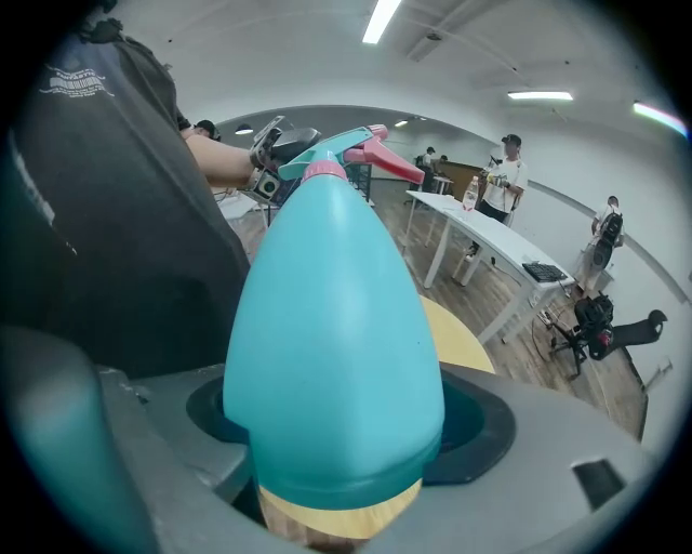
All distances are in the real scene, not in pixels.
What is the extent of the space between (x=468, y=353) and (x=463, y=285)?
1.827 m

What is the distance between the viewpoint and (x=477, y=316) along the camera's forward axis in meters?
1.437

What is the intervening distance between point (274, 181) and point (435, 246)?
2878 mm

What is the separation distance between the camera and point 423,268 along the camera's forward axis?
6.761 ft

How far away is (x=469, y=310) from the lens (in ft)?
4.951

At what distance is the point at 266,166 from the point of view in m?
0.238

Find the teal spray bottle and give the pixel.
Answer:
(331, 315)

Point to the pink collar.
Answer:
[321, 167]

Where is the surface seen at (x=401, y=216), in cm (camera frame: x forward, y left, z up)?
(363.5, -137.4, 143.3)

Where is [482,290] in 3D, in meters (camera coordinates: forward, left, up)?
(1.731, -1.788, -0.172)

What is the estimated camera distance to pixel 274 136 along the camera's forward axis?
216 millimetres

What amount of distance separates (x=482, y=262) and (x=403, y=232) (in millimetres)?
1503

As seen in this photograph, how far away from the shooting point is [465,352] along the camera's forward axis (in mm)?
386

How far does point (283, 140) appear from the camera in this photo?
19.9cm

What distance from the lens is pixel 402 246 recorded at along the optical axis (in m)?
2.531

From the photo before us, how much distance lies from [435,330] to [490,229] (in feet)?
3.729
